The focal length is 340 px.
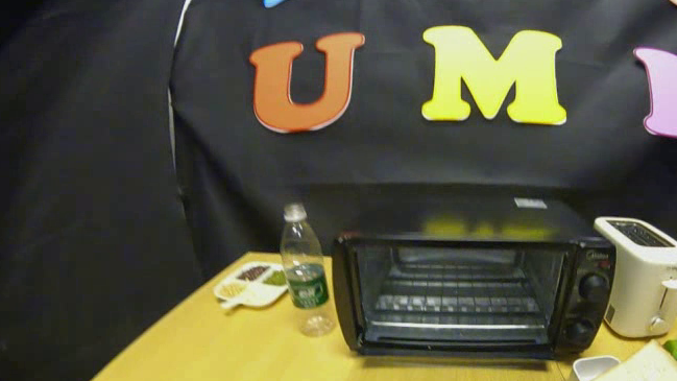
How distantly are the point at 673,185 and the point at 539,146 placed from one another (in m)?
0.379

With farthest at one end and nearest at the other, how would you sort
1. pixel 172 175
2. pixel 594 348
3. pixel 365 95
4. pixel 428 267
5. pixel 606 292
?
pixel 172 175 → pixel 365 95 → pixel 428 267 → pixel 594 348 → pixel 606 292

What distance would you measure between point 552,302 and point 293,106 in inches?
28.62

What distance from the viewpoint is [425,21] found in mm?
702

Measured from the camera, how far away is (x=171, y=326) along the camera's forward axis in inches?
20.40

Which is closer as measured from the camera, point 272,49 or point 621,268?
point 621,268

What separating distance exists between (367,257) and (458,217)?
0.412ft

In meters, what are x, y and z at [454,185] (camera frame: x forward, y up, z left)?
(0.713, 0.018, -0.255)

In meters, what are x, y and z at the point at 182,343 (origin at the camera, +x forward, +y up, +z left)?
(0.459, -0.256, 0.282)

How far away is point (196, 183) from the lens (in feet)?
2.963

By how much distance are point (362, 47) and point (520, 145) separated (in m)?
0.457

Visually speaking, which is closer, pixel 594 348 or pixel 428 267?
pixel 594 348

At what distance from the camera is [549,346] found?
0.291 metres

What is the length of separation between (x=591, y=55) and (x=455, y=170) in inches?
19.51

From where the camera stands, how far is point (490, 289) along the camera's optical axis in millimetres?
425

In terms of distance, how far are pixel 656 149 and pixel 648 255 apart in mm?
484

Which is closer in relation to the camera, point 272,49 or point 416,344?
point 416,344

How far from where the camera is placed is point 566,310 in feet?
0.913

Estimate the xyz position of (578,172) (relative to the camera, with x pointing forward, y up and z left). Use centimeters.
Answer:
(60.6, 7.3, -52.1)

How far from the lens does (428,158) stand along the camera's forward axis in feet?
2.400

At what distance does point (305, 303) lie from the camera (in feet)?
1.445

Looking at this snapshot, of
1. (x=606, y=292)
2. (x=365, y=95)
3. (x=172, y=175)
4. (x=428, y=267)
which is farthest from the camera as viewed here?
(x=172, y=175)

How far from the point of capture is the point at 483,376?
304 millimetres
